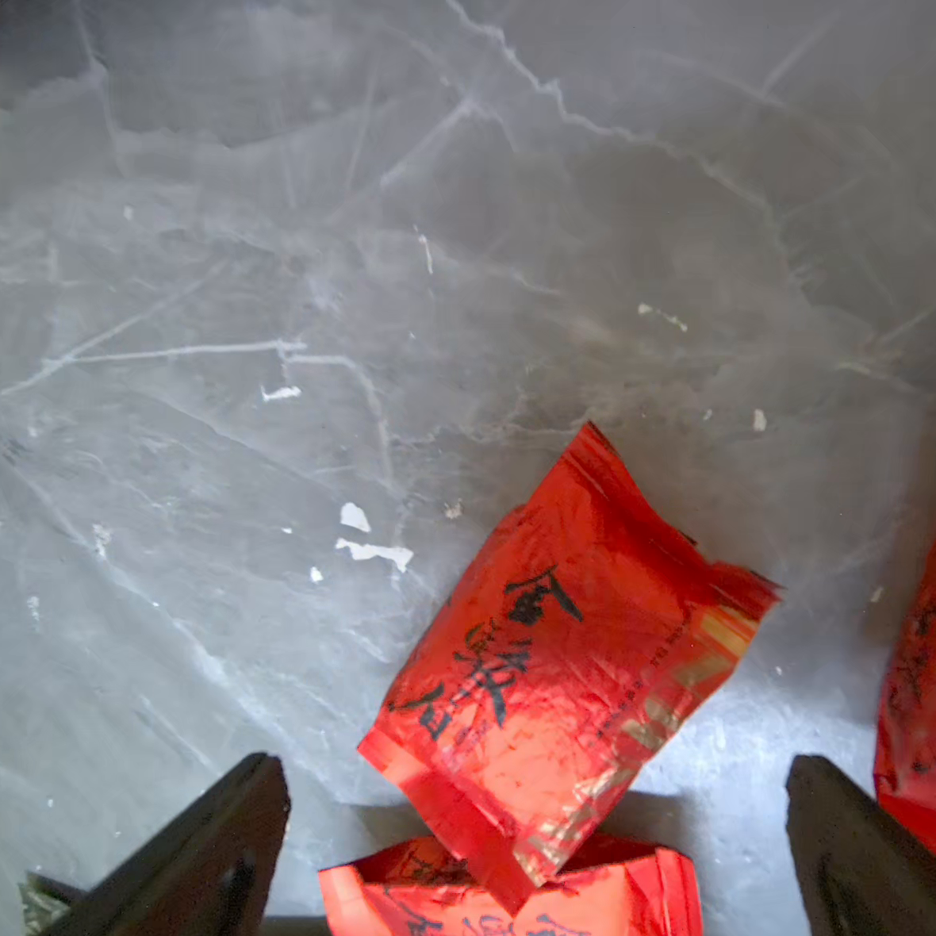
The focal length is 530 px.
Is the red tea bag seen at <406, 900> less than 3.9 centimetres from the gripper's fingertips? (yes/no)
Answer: no
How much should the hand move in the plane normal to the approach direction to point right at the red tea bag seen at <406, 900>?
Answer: left by 3.3 centimetres / down by 6.9 centimetres
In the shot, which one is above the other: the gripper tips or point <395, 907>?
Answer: the gripper tips
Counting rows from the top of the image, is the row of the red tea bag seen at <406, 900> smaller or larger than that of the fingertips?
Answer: larger
